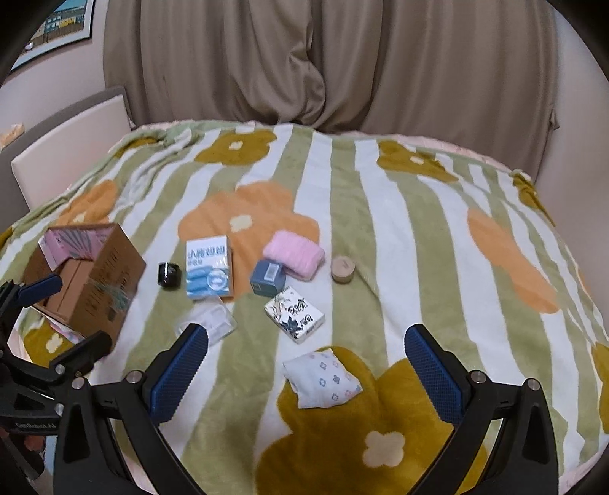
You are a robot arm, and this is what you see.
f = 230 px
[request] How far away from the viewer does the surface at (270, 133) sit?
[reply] 70.5 centimeters.
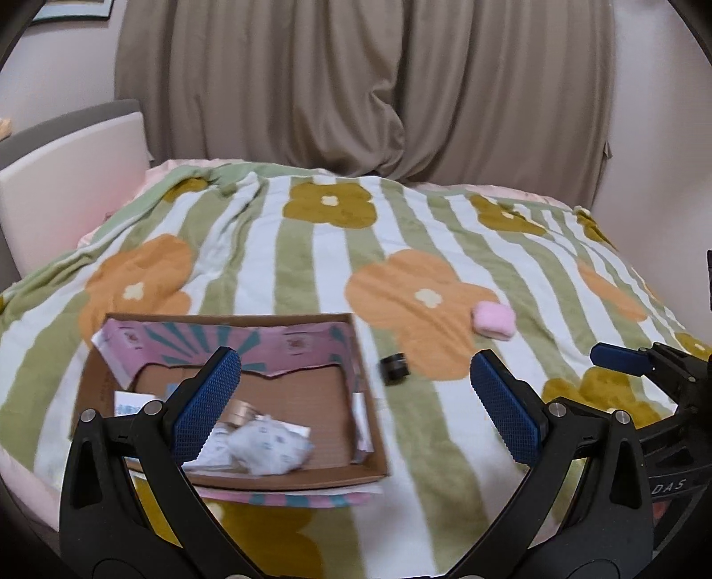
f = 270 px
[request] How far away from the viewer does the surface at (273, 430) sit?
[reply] 21.0 centimeters.
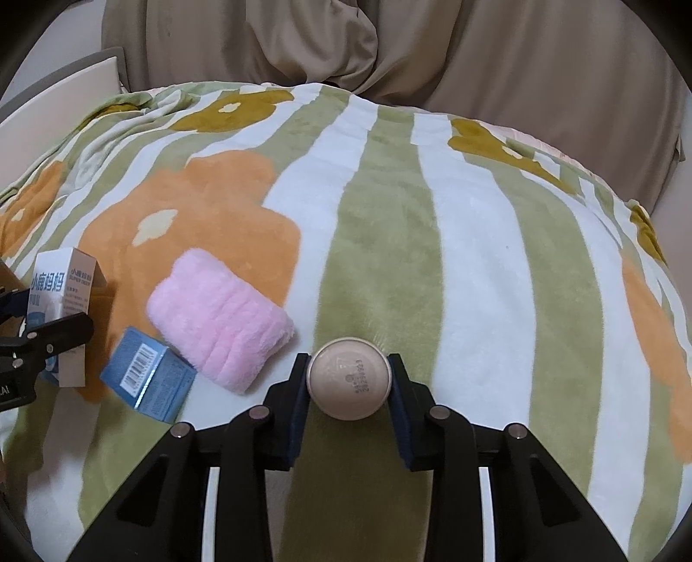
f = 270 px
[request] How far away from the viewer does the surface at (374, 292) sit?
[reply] 14.7 centimeters.
